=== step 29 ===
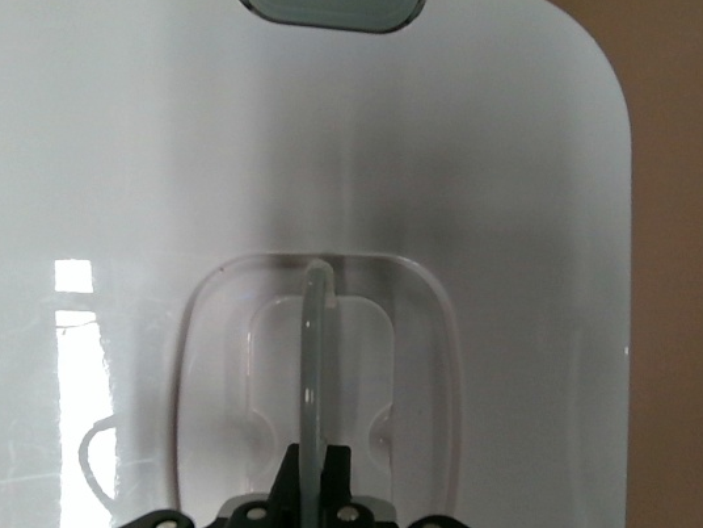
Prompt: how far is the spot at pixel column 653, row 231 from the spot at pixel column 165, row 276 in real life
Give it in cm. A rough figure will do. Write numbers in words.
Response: Twenty-nine centimetres.

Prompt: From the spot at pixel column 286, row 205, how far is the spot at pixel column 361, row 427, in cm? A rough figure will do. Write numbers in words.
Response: Nine centimetres.

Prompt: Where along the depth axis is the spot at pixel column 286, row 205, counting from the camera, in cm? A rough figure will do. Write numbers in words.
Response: Twenty-one centimetres.

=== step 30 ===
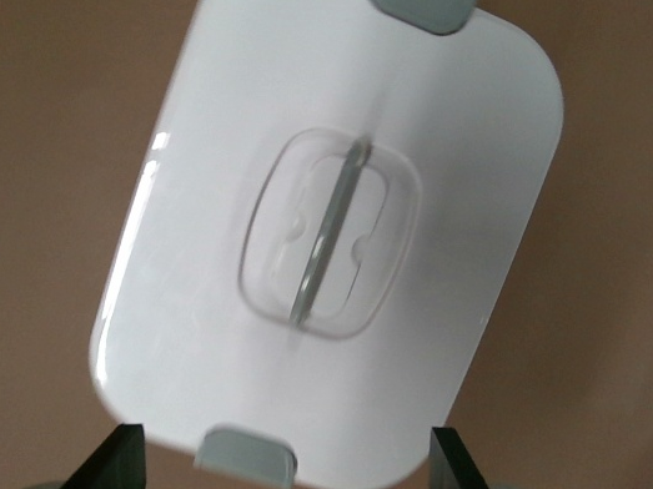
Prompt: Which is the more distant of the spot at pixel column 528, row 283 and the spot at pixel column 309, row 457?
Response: The spot at pixel column 528, row 283.

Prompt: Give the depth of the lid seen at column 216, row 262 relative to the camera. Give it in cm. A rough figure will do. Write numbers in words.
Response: Twenty-nine centimetres.

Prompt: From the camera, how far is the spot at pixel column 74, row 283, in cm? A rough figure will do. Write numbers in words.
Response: Forty-one centimetres.

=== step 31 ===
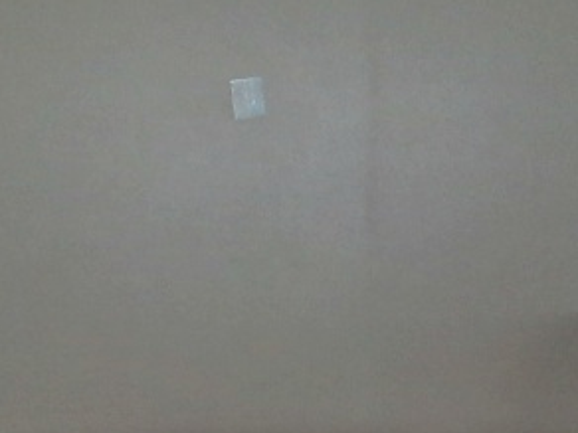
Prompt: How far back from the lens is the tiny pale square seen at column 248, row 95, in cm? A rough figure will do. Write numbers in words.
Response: Fifty-six centimetres.

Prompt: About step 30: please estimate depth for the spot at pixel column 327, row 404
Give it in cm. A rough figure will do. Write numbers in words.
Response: Thirty-one centimetres.

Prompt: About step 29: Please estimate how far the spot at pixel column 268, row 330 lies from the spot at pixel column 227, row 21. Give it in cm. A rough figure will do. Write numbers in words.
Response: Twelve centimetres.

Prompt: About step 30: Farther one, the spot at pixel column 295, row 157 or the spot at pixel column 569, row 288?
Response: The spot at pixel column 569, row 288.

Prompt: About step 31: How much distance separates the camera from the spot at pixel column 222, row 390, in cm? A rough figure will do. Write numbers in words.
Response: Fifty-six centimetres.

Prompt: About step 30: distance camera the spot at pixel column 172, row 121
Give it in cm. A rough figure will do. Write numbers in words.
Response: Twenty-eight centimetres.

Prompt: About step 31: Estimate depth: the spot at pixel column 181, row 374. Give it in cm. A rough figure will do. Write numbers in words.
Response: Fifty-six centimetres.

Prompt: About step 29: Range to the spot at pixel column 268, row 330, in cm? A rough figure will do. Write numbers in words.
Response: Twenty centimetres.

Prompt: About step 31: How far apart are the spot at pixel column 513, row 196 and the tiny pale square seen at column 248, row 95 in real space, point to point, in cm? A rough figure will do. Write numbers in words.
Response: Twenty centimetres.

